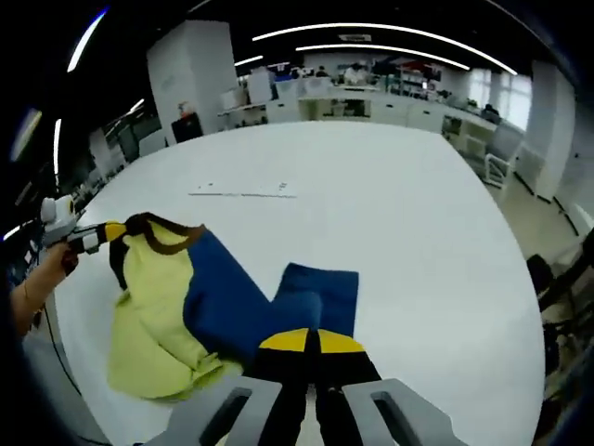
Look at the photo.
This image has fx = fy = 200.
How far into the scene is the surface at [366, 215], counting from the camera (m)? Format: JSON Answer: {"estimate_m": 0.291}
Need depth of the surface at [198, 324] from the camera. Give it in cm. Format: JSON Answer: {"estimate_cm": 16.9}
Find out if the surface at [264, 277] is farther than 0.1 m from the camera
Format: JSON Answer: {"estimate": true}
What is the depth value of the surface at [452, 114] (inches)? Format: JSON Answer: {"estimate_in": 53.6}
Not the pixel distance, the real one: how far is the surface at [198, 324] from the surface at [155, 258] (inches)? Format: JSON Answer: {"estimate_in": 6.6}
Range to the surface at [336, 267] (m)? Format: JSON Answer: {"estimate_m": 0.231}
